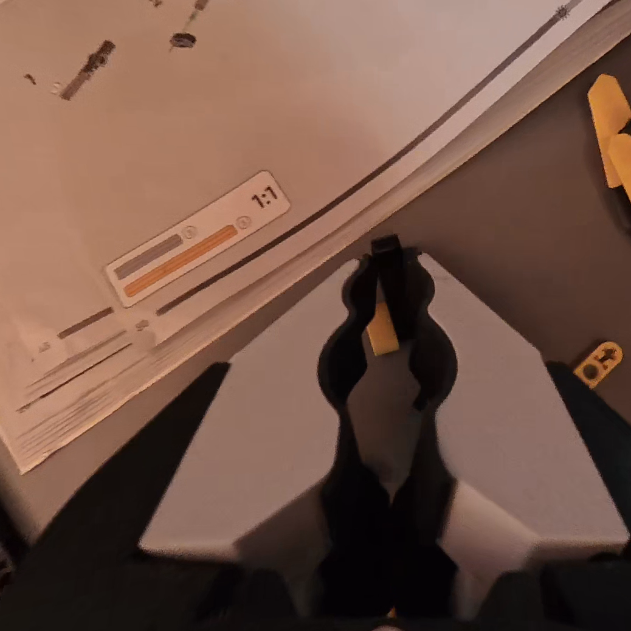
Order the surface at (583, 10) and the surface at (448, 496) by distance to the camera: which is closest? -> surface at (448, 496)
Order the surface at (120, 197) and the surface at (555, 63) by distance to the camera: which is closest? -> surface at (555, 63)
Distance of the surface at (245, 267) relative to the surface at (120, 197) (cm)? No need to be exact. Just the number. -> 5
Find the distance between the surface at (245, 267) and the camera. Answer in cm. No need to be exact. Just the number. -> 17
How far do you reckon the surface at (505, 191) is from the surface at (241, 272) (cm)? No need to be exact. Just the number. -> 9
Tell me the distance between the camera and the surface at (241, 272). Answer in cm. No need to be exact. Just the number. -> 17
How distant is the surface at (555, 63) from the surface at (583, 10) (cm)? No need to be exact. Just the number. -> 2
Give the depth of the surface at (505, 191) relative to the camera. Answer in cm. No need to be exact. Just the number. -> 16
